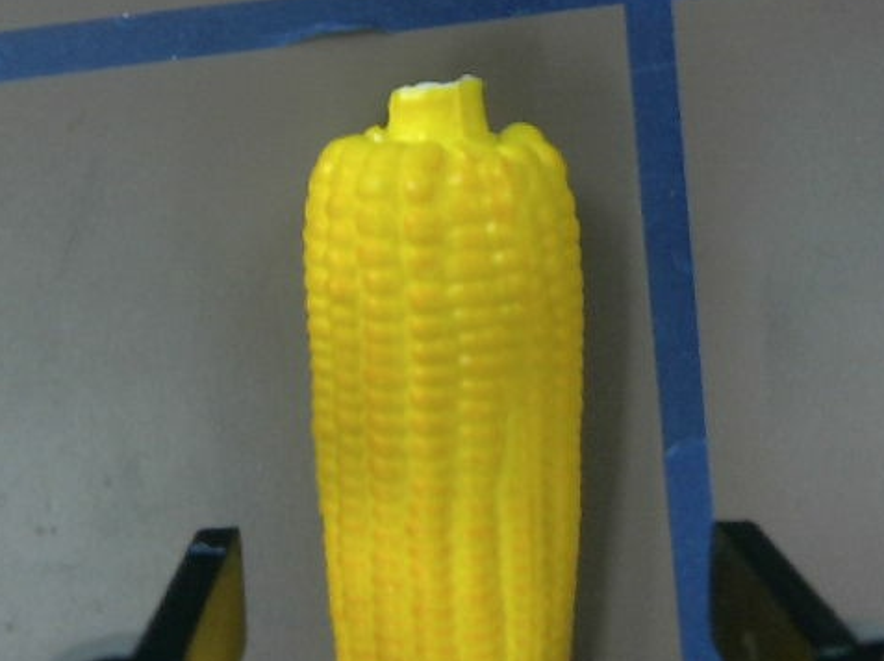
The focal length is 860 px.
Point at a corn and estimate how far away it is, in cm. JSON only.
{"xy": [443, 250], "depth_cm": 14.0}
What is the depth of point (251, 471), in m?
0.19
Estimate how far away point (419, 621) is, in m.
0.15
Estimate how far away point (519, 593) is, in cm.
15.1
